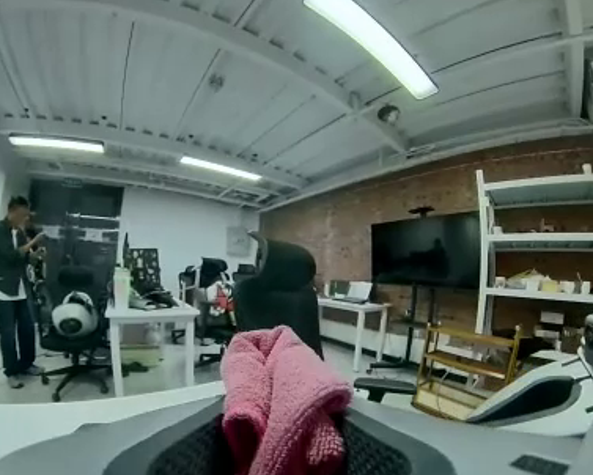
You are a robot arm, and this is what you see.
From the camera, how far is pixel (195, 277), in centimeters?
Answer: 230.5 centimeters
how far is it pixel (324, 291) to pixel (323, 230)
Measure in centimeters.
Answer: 106.7 centimeters
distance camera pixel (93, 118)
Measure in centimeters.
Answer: 230.3 centimeters
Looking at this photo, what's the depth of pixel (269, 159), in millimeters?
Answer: 3875 millimeters
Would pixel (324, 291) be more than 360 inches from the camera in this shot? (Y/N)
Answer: N
